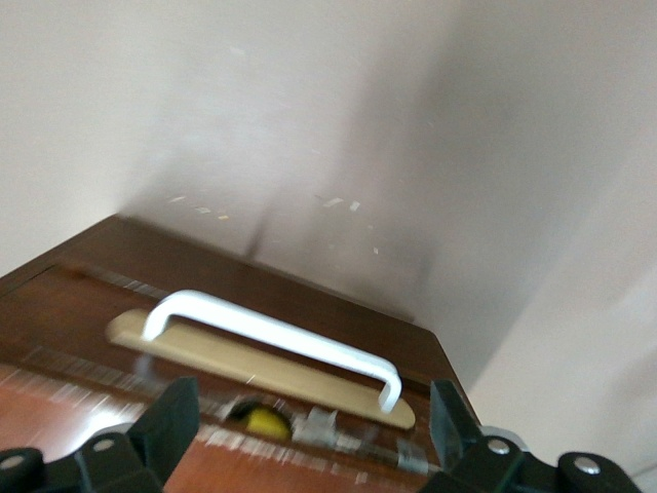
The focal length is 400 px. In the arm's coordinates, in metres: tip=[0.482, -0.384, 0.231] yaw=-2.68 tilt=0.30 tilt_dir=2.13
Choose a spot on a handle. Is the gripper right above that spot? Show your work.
Handle: at (195, 305)
Going straight down, the gripper lands at: (312, 224)
Gap right in the picture ≈ -0.066 m
Gap up in the picture ≈ 0.004 m
Picture right, in the arm's axes = (cos(yaw), sin(yaw)) = (cos(-2.68), sin(-2.68)) = (-0.895, -0.445)
Picture up, in the arm's axes = (-sin(yaw), cos(yaw)) = (0.445, -0.895)
Move = gap right × picture right + gap up × picture up = -0.066 × (-0.895, -0.445) + 0.004 × (0.445, -0.895) = (0.061, 0.026) m
Goal = tip + move = (0.482, -0.384) + (0.061, 0.026) = (0.543, -0.358) m
Length of the move = √(0.061² + 0.026²) = 0.066 m
Lined up (within 0.02 m)? 0.066 ≥ 0.02, so no
